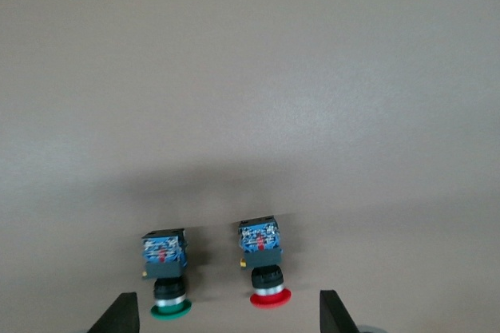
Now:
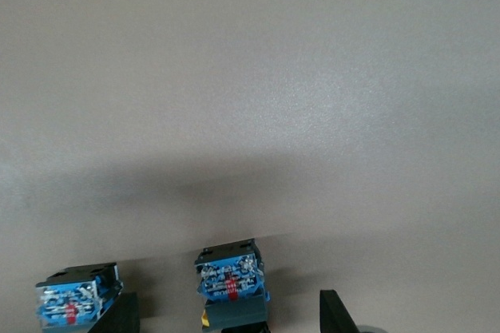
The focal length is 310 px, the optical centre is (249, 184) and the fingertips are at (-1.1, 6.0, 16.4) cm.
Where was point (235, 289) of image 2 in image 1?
[262, 243]
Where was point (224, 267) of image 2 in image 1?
[256, 230]
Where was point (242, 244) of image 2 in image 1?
[266, 218]
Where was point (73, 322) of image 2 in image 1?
[162, 261]
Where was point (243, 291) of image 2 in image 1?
[267, 245]
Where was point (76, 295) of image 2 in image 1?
[165, 245]
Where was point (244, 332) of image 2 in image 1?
[267, 270]
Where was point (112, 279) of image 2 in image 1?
[182, 238]
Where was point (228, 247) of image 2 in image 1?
[258, 219]
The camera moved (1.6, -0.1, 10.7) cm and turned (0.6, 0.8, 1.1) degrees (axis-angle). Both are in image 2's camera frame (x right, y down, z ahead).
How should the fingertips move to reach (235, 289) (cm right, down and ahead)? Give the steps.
In image 1: (262, 243)
Lens distortion: small
Without the rotation = (262, 243) rotated by (-0.6, -0.8, -1.1) degrees = (259, 246)
Shift in y = 246 - 289 = -43 px
Pixels from centre = 246 - 184 = 62 px
Depth = (focal length * move down - pixels from centre * move ahead) / shift = (310 * (-0.1) - 62 * 10.7) / (-43) = (-31 - 663.4) / (-43) = -694.4 / (-43) = 16.1 cm
Right of the camera = (x - centre x) * depth / focal length = (235 - 249) * 16.1 / 310 = -0.7 cm
Down from the camera = (y - centre y) * depth / focal length = (289 - 184) * 16.1 / 310 = 5.5 cm
Offset = (right, down, depth) - fingertips = (-0.7, 5.5, 16.1) - (-1.1, 6.0, 16.4) = (0.4, -0.5, -0.3) cm
Would closing now pinch that exact spot? yes
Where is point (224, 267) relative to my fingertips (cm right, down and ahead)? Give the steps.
In image 1: (256, 230)
Lens distortion: small
Without the rotation = (256, 230) rotated by (-0.6, -0.8, -1.1) degrees = (253, 233)
Shift in y = 233 - 267 = -34 px
Pixels from centre = 233 - 184 = 49 px
Depth = (focal length * move down - pixels from centre * move ahead) / shift = (310 * (-0.1) - 49 * 10.7) / (-34) = (-31 - 524.3) / (-34) = -555.3 / (-34) = 16.3 cm
Right of the camera = (x - centre x) * depth / focal length = (224 - 249) * 16.3 / 310 = -1.3 cm
Down from the camera = (y - centre y) * depth / focal length = (267 - 184) * 16.3 / 310 = 4.4 cm
Offset = (right, down, depth) - fingertips = (-1.3, 4.4, 16.3) - (-1.1, 6.0, 16.4) = (-0.2, -1.6, -0.1) cm
Would closing now pinch that exact spot? maybe
